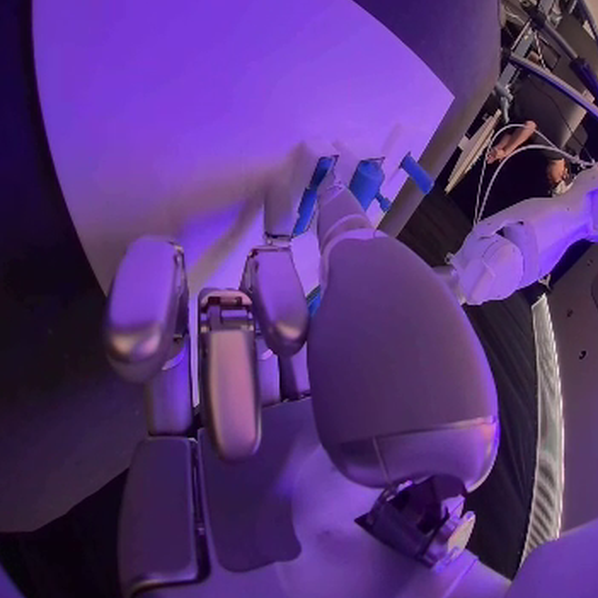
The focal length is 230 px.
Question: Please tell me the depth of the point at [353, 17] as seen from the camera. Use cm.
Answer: 6.9 cm

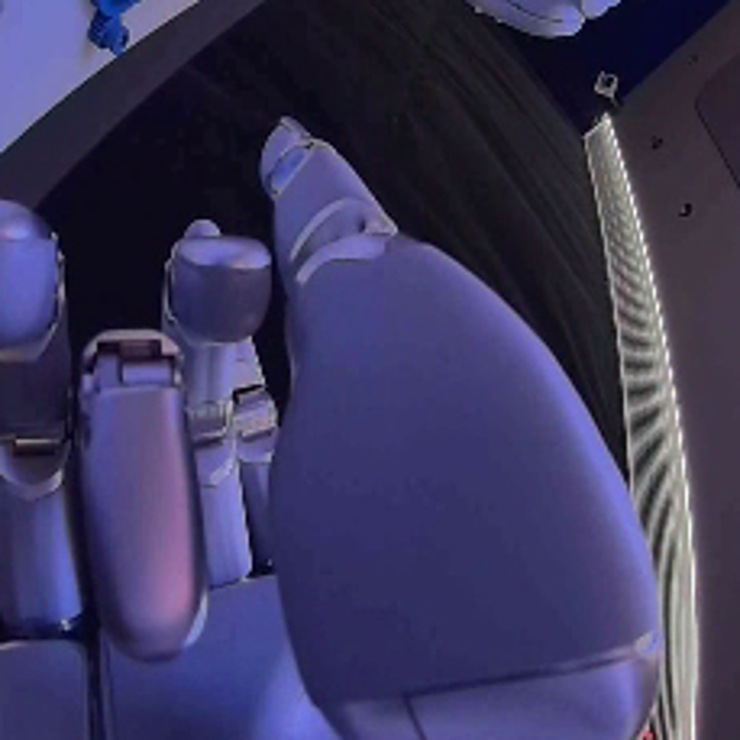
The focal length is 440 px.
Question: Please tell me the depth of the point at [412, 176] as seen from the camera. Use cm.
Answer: 109.3 cm

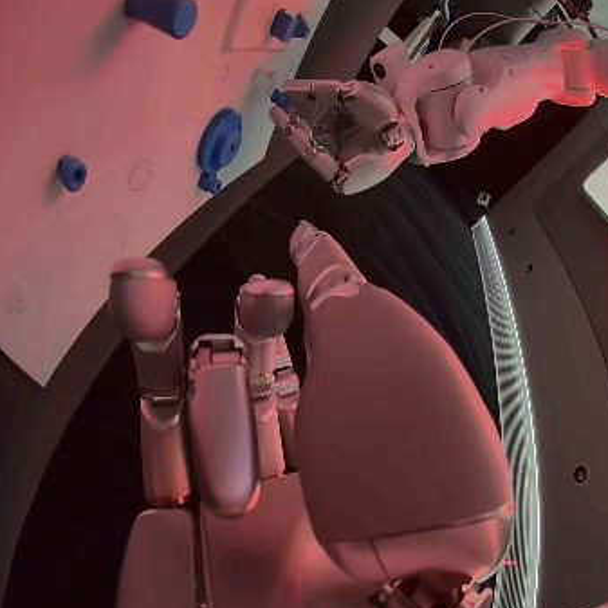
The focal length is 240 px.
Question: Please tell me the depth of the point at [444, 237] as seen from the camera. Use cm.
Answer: 184.3 cm

